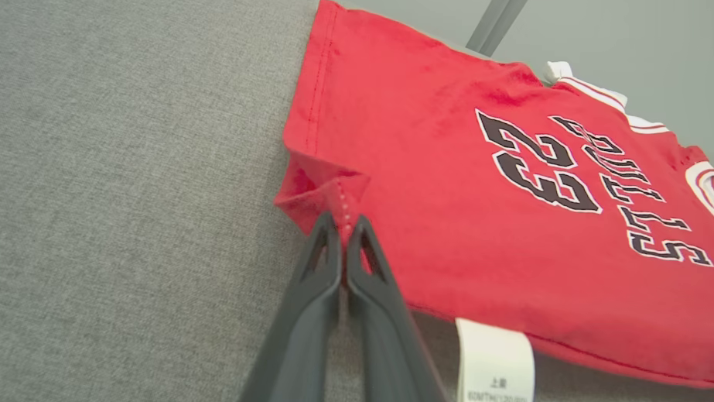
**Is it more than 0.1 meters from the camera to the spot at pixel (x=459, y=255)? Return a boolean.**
True

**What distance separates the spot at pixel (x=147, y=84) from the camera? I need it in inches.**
Approximately 7.7 inches

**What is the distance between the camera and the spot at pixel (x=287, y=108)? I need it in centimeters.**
Approximately 22.1 centimeters

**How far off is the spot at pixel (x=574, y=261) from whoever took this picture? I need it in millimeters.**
Approximately 211 millimeters

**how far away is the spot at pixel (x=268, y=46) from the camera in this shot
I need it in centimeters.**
Approximately 25.9 centimeters

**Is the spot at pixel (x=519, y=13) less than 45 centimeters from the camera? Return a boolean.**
False

